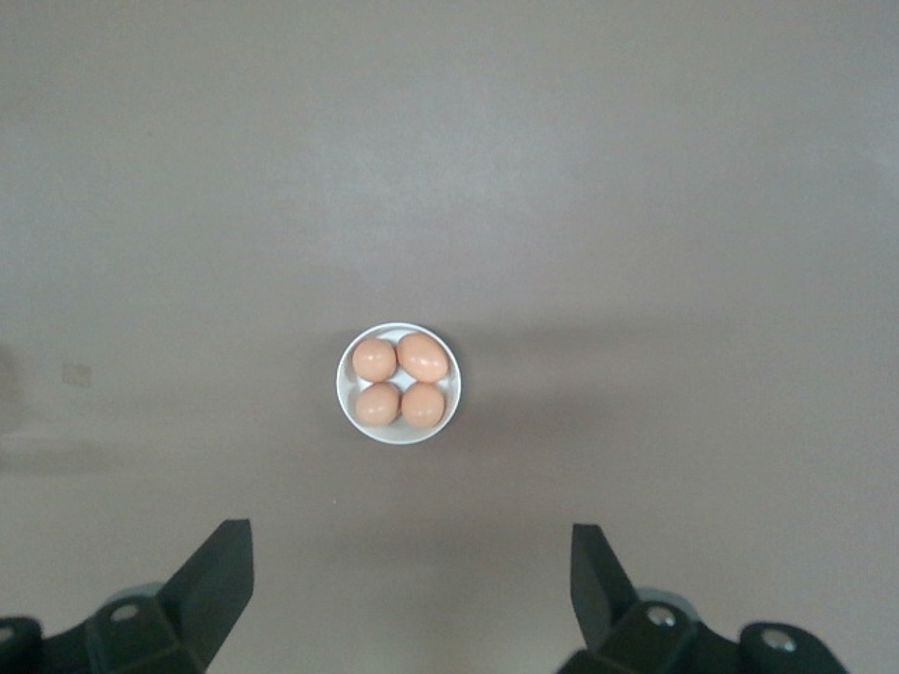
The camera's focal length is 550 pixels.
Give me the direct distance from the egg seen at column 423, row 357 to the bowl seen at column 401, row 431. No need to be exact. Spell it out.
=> eight centimetres
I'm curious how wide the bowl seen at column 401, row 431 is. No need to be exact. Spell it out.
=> twelve centimetres
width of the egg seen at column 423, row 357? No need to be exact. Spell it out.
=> five centimetres
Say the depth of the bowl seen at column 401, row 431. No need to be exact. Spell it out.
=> fifty-four centimetres
